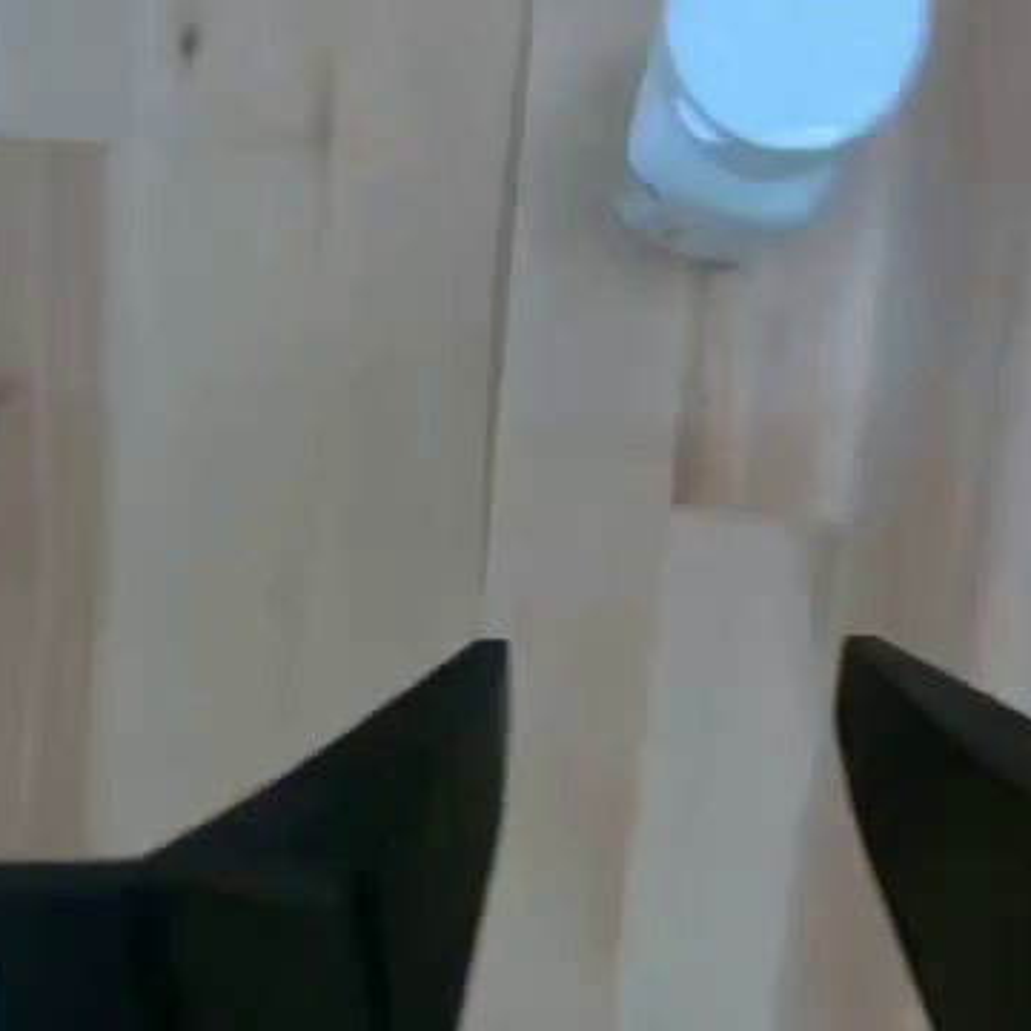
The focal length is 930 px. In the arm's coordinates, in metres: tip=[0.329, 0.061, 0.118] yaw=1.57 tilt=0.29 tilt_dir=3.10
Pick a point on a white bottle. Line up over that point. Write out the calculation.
White bottle: pixel (780, 75)
Where the gripper would land: (627, 563)
Offset right in the picture ≈ 0.017 m
Offset up in the picture ≈ 0.082 m
Picture right, in the arm's axes = (cos(yaw), sin(yaw)) = (cos(1.57), sin(1.57)) = (0.001, 1.000)
Picture up, in the arm's axes = (-sin(yaw), cos(yaw)) = (-1.000, 0.001)
Move = offset right × picture right + offset up × picture up = 0.017 × (0.001, 1.000) + 0.082 × (-1.000, 0.001) = (-0.082, 0.017) m
New position = tip + move = (0.329, 0.061) + (-0.082, 0.017) = (0.247, 0.078) m
Distance to move = √((-0.082)² + 0.017²) = 0.084 m
Lined up to begin with (within 0.02 m)? 0.084 ≥ 0.02, so no
